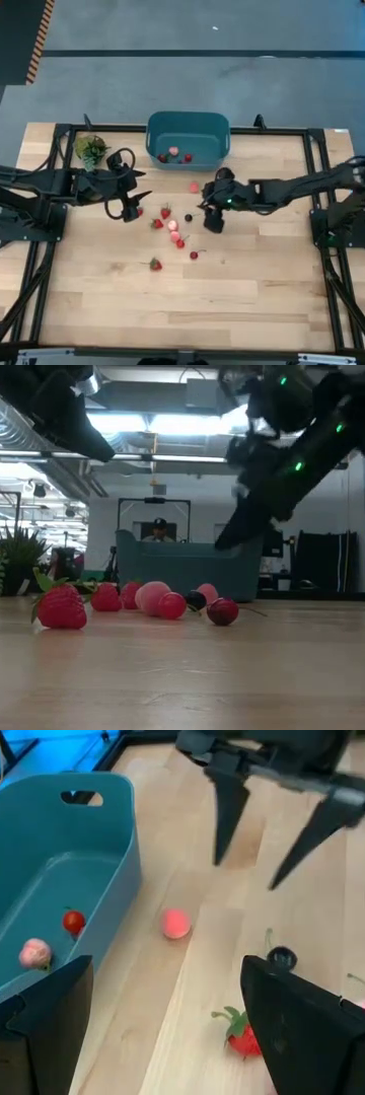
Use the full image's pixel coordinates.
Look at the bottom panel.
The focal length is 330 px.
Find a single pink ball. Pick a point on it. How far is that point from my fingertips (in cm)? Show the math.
Where the fingertips would meet: pixel (168, 973), depth: about 11.0 cm
Single pink ball: pixel (177, 925), depth: about 34.1 cm
Forward = object depth - fingertip depth = 34.1 - 11.0 = 23.1 cm
Right of the fingertips: about 3.0 cm
Down from the fingertips: about -0.9 cm
Distance = sqrt(forward^2 + right^2 + down^2) = sqrt(23.1^2 + 3.0^2 + (-0.9)^2) = 23.3 cm
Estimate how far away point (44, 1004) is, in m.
0.072
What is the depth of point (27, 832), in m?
0.438
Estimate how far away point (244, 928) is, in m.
0.341
